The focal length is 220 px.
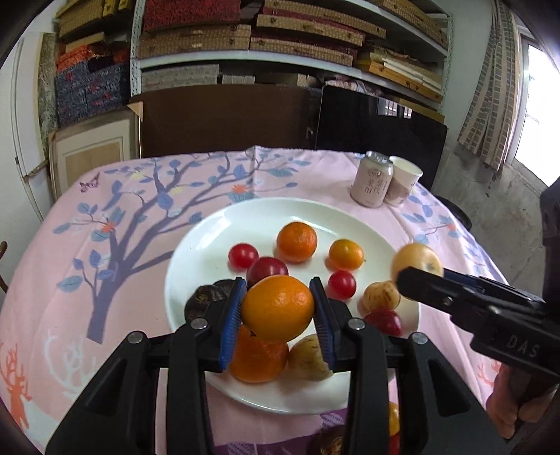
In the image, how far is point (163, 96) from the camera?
30.01 inches

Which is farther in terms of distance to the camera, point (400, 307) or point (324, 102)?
point (324, 102)

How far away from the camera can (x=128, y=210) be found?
11.08 inches

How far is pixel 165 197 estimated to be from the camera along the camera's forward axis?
31.8 cm

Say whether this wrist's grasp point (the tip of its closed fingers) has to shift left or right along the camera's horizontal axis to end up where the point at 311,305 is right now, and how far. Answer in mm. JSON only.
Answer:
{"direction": "right", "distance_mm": 18}

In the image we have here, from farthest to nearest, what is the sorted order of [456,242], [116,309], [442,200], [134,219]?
[442,200], [456,242], [134,219], [116,309]

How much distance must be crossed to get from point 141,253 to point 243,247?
134mm

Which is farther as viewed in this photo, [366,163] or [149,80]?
[149,80]

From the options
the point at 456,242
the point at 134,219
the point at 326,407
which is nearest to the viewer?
the point at 326,407

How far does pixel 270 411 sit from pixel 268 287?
9.0cm

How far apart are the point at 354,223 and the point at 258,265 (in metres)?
0.16

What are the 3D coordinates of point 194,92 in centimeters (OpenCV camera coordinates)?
(-38.4, -64.2, 79.6)

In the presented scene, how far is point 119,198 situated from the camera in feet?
0.99

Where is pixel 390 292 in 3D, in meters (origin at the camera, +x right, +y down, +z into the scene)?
(0.107, 0.058, 0.177)

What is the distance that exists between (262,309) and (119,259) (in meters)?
0.23

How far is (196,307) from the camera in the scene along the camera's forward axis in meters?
0.15

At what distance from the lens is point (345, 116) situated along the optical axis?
91.8cm

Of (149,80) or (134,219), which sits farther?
(149,80)

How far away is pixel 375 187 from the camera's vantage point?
344mm

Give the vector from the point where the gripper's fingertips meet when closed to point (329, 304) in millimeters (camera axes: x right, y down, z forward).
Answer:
(24, -1, -38)

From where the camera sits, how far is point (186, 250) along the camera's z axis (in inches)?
8.14

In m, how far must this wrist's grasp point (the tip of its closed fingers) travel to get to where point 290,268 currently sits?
0.11

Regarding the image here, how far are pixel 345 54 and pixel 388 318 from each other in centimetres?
120.4

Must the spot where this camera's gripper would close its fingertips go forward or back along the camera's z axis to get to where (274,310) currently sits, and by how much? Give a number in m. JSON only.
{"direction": "back", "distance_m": 0.038}

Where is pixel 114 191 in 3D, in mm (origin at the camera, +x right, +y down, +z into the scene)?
(-306, -74, 316)

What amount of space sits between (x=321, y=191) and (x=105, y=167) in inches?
20.02

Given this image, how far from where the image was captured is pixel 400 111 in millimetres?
923
